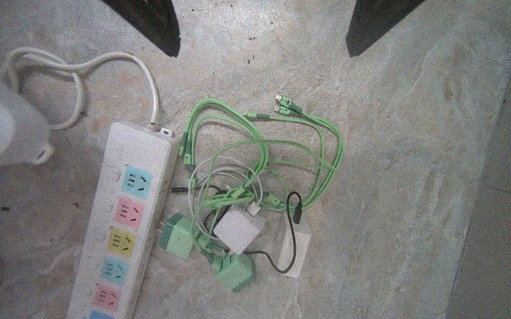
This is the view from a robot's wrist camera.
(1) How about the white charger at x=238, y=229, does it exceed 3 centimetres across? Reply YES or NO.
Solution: YES
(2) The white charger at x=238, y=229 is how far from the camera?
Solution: 23 centimetres
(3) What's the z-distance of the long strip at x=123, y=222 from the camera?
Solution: 24 centimetres
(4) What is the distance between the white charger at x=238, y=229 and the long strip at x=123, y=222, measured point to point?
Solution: 15 centimetres
